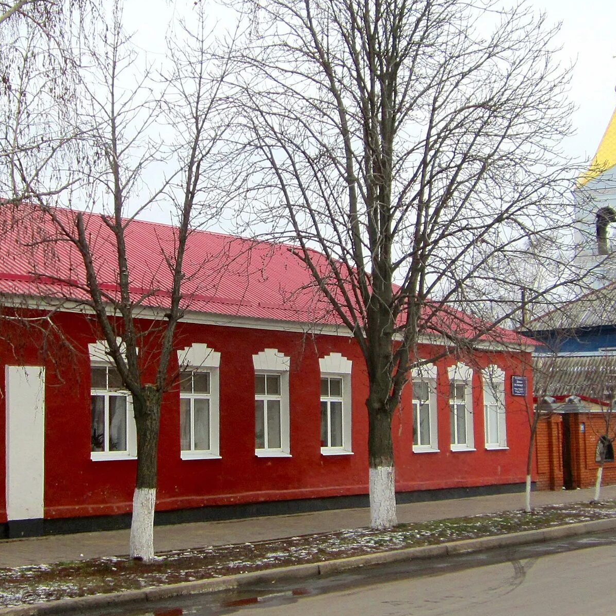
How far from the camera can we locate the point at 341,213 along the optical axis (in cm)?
1748

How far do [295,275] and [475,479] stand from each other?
25.0ft

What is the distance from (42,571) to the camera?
1316 centimetres

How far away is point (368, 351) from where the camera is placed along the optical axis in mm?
18090

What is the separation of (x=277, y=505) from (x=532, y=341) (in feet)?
32.7

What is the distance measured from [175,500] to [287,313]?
15.8 ft

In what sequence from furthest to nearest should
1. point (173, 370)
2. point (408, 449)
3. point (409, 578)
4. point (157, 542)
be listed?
point (408, 449) → point (173, 370) → point (157, 542) → point (409, 578)

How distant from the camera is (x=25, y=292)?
1653 centimetres

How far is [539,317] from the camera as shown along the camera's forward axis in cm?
1930

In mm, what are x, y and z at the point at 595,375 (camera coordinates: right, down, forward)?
(11629, 2742, 40709)

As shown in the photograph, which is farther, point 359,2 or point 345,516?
point 345,516

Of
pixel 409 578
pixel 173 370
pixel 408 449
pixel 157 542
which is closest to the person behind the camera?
pixel 409 578

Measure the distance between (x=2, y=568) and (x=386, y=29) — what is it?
10.8 m

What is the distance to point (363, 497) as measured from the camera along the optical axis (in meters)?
23.5

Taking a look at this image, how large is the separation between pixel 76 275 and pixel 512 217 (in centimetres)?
723

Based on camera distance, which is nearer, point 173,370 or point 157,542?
point 157,542

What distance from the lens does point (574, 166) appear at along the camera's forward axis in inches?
668

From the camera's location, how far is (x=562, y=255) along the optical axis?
17.5 m

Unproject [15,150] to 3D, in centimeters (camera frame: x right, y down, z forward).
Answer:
(-286, -154, 995)

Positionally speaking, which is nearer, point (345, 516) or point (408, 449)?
point (345, 516)

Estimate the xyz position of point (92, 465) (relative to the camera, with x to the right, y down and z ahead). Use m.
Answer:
(-3.78, 2.76, 17.89)

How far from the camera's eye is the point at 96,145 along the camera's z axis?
11.3 meters

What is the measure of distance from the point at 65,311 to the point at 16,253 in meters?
1.50
